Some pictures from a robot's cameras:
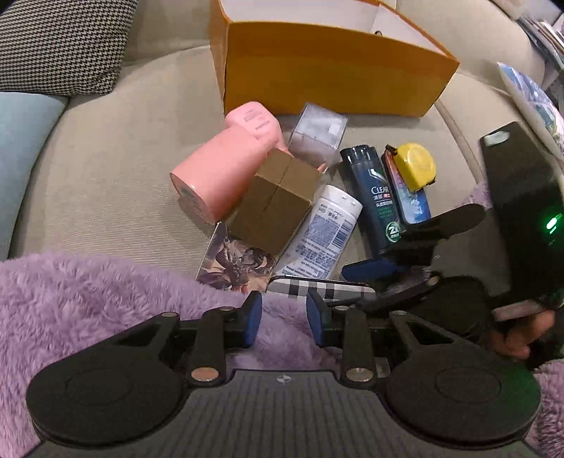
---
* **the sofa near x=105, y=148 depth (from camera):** 0.242m
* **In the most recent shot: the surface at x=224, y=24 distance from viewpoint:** 0.173m
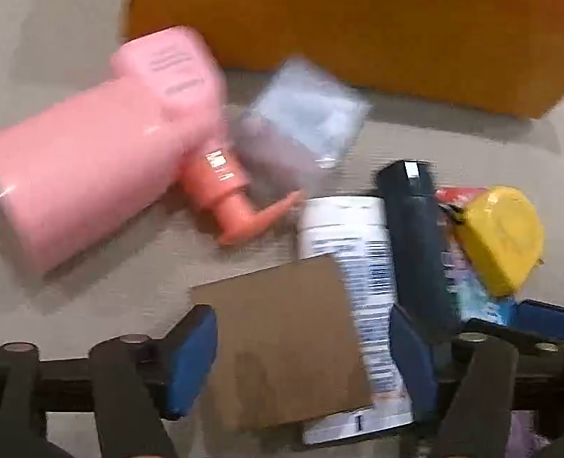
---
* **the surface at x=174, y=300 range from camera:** 0.224m
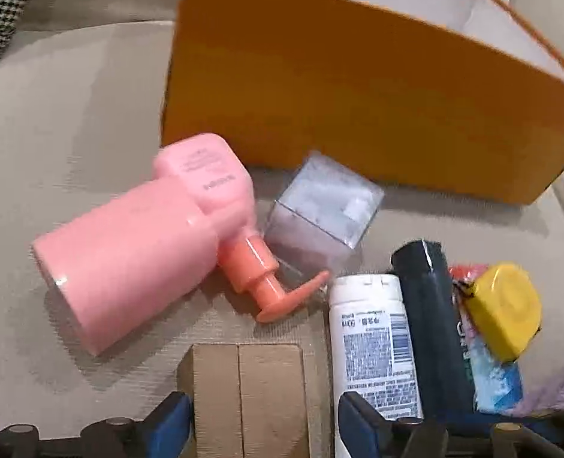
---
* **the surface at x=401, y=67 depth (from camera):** 0.223m
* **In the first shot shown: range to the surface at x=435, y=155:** 0.318m
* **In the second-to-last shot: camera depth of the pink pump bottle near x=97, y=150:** 0.189m
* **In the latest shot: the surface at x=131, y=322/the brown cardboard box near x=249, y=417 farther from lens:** the surface at x=131, y=322
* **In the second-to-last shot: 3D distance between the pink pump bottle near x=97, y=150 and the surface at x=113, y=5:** 0.136m
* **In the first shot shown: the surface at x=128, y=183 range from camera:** 0.233m
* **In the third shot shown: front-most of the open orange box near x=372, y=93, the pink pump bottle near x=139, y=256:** the pink pump bottle
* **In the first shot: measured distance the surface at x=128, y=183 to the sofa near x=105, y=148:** 0.068m
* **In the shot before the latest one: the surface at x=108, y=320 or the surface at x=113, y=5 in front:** the surface at x=108, y=320
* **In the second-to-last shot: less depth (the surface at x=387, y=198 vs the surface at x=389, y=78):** the surface at x=387, y=198
